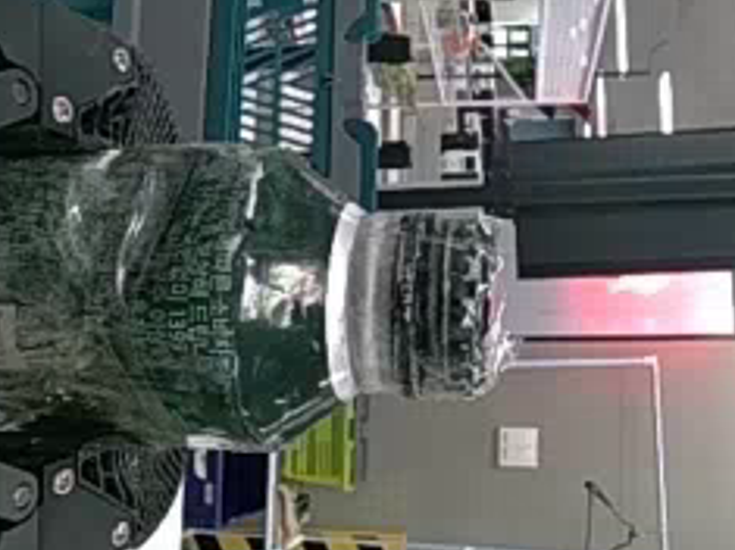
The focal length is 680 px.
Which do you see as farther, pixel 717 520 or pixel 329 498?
pixel 329 498

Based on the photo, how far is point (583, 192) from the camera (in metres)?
1.466

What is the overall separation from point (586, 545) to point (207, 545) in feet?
3.797

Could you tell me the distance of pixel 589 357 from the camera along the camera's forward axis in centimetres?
213.3

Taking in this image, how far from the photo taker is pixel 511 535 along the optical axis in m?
2.093

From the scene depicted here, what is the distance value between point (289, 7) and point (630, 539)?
1.937 metres

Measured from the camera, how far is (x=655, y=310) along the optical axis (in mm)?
2138

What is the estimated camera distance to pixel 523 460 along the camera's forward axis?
211.0 centimetres

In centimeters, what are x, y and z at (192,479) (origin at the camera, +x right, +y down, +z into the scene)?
(-45.0, 53.3, 179.4)

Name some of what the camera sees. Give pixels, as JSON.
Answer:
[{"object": "clear bottle", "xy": [204, 295]}]

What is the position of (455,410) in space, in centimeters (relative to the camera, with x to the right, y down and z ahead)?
(28.9, 44.6, 219.7)

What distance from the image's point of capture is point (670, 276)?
7.013ft

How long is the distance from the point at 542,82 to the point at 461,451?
130.2 centimetres

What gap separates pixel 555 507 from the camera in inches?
81.66

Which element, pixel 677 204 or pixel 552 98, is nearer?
pixel 677 204

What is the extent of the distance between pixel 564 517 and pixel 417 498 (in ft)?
1.544

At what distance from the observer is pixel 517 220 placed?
1530 mm

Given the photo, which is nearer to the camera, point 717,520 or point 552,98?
point 717,520
